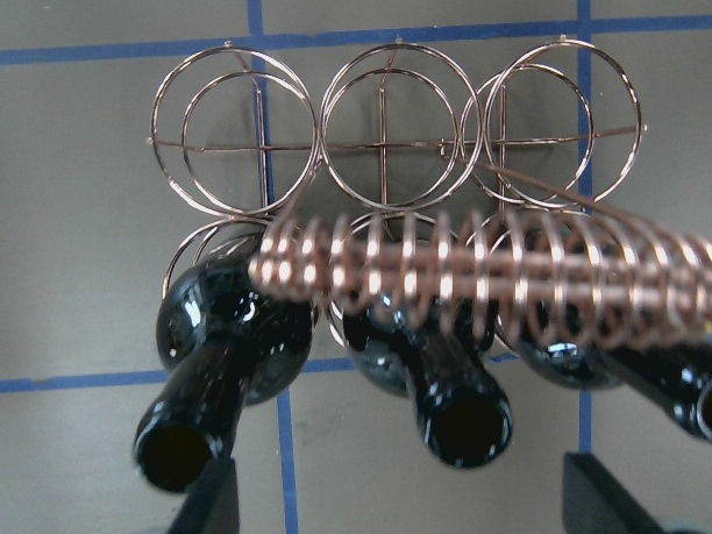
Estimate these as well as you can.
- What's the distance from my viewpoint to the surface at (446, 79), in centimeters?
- Maybe 38.3 cm.
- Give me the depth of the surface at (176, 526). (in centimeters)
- Depth: 11.1 cm.
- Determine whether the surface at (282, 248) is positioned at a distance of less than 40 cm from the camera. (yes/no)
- yes
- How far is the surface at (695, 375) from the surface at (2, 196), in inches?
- It's about 17.1 in.
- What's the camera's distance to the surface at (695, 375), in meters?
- The depth is 0.174 m.
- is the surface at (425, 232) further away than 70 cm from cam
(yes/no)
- no
